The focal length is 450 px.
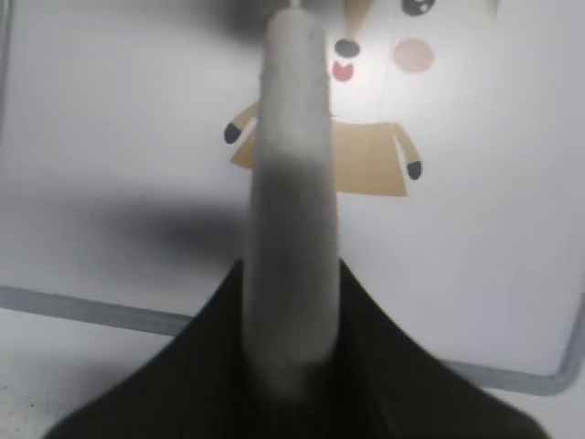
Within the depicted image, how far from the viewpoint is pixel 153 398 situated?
2.50 inches

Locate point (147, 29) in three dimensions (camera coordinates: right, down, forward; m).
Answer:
(-0.047, -0.055, 0.145)

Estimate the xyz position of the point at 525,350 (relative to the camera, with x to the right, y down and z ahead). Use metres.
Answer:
(0.081, 0.052, 0.159)

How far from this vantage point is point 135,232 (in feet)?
0.505

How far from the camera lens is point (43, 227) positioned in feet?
0.505

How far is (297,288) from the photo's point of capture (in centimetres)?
9.4

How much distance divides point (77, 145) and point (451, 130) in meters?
0.124

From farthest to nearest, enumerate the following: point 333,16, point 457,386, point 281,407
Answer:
1. point 333,16
2. point 281,407
3. point 457,386

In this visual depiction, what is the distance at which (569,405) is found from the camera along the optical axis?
164 millimetres

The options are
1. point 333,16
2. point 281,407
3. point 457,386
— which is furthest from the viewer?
point 333,16

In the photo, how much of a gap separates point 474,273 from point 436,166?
39 mm

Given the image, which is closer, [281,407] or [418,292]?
[281,407]

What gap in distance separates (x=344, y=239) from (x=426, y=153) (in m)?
0.040

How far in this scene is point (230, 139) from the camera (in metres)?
0.149

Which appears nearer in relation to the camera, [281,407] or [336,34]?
[281,407]

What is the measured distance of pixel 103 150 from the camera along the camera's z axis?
0.150 meters

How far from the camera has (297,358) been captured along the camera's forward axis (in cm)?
8.9

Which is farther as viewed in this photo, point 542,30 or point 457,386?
point 542,30

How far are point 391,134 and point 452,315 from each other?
0.067 meters

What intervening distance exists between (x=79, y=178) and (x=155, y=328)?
59 mm

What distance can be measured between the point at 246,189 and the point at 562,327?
12.0cm

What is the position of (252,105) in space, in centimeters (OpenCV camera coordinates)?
(-1.4, -3.2, 14.7)

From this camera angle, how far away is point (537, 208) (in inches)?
5.98
